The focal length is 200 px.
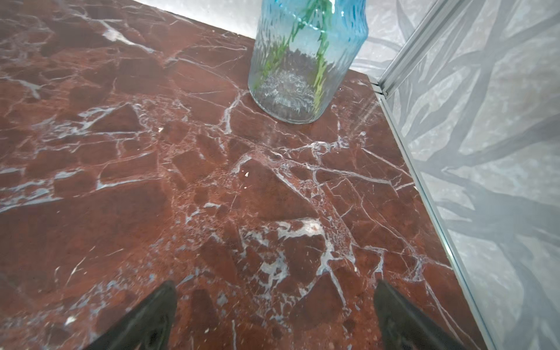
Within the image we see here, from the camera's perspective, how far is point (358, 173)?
266 millimetres

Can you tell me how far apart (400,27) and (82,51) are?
0.524 meters

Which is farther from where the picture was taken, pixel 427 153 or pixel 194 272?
pixel 427 153

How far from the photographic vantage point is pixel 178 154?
0.204 m

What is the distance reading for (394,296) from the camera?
0.080m

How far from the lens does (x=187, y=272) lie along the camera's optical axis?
15.5cm

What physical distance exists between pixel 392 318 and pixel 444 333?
2.0 cm

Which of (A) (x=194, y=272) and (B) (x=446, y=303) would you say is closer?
(A) (x=194, y=272)

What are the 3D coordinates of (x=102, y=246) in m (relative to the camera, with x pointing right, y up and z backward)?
(-0.128, -0.049, -0.147)

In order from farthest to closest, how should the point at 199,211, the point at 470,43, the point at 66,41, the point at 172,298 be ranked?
1. the point at 470,43
2. the point at 66,41
3. the point at 199,211
4. the point at 172,298

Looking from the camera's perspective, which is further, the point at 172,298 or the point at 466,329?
the point at 466,329

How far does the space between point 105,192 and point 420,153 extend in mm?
484

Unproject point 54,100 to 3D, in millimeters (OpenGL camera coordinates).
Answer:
(-218, 71, -195)

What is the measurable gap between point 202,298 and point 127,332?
0.310ft

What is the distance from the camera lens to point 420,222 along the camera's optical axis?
0.831 ft

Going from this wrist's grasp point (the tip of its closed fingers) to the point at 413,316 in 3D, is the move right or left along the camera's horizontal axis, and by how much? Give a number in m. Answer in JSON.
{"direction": "right", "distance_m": 0.049}

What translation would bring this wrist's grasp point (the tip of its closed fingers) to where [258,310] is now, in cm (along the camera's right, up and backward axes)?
(-1.2, -4.8, -6.0)

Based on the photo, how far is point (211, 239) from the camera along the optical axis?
172mm

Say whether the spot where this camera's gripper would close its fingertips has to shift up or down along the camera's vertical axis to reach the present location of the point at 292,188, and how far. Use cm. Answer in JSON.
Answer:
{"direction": "up", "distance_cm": 3.8}

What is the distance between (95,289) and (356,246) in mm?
224

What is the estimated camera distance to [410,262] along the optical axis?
0.717ft

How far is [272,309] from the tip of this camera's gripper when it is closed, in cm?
8.1

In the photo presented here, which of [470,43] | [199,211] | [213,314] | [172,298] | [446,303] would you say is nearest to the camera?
[172,298]

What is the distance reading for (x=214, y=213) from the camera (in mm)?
184

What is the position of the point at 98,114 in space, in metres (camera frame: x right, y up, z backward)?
(-0.179, 0.059, -0.201)

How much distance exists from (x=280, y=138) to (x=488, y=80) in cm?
32.9

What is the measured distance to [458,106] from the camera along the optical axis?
1.081 feet
